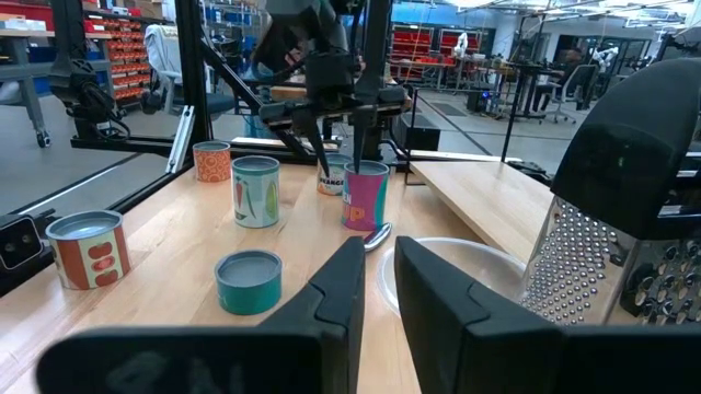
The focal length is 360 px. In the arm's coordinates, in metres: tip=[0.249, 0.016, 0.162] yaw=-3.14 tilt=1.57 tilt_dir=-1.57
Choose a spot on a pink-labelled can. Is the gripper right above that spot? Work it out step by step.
Pink-labelled can: pixel (365, 196)
Spot straight below the gripper: below the picture
Gap right in the picture: about 0.017 m
Gap up in the picture: about 0.356 m
Picture right, in the arm's axes = (cos(yaw), sin(yaw)) = (cos(-3.14), sin(-3.14)) = (-1.000, -0.002)
Picture up, in the arm's axes = (-sin(yaw), cos(yaw)) = (0.002, -1.000)
Move = gap right * picture right + gap up * picture up = 0.017 * (-1.000, -0.002) + 0.356 * (0.002, -1.000) = (-0.016, -0.356) m
New position = tip + move = (0.249, 0.016) + (-0.016, -0.356) = (0.233, -0.340) m
Length of the move = sqrt((-0.016)^2 + (-0.356)^2) = 0.356 m
Lined up (within 0.02 m)? 0.356 >= 0.02, so no
